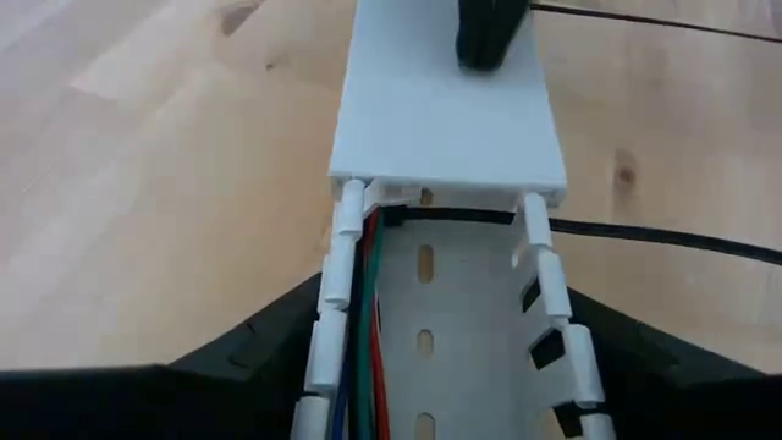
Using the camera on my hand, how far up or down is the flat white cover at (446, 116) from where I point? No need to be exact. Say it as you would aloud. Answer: Up: five centimetres
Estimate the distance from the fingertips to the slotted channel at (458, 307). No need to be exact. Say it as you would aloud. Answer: One centimetre
